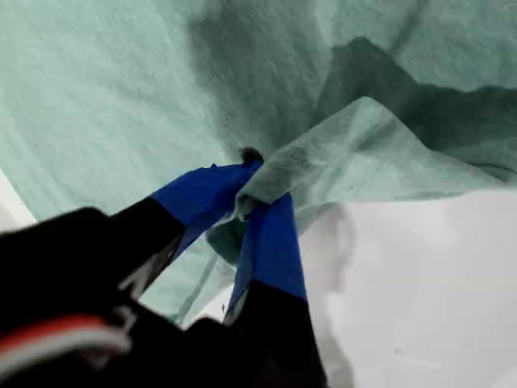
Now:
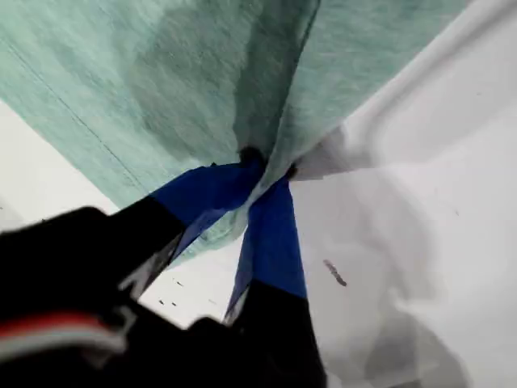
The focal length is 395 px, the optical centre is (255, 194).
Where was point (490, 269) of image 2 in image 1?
[330, 286]
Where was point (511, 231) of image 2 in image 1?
[333, 265]
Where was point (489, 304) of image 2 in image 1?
[335, 307]
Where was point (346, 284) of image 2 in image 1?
hidden
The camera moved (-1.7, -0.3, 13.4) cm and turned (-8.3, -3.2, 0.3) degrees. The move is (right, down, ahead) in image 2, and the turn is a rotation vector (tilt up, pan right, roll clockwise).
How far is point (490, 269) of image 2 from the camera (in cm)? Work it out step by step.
Same point in image 1: (330, 286)
Lens distortion: small
Without the rotation = (330, 286) rotated by (8.3, 3.2, -0.3) degrees = (352, 228)
Disparity in x = 352 - 490 = -138 px
Pixels from centre = 352 - 255 = 97 px
Depth = (focal length × move right - pixels from centre × move ahead) / disparity = (395 × (-1.7) - 97 × 13.4) / (-138) = (-671.5 - 1299.8) / (-138) = -1971.3 / (-138) = 14.3 cm
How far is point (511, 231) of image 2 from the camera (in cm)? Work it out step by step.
Same point in image 1: (333, 265)
Lens distortion: small
Without the rotation = (333, 265) rotated by (8.3, 3.2, -0.3) degrees = (355, 207)
Disparity in x = 355 - 511 = -156 px
Pixels from centre = 355 - 255 = 100 px
Depth = (focal length × move right - pixels from centre × move ahead) / disparity = (395 × (-1.7) - 100 × 13.4) / (-156) = (-671.5 - 1340) / (-156) = -2011.5 / (-156) = 12.9 cm
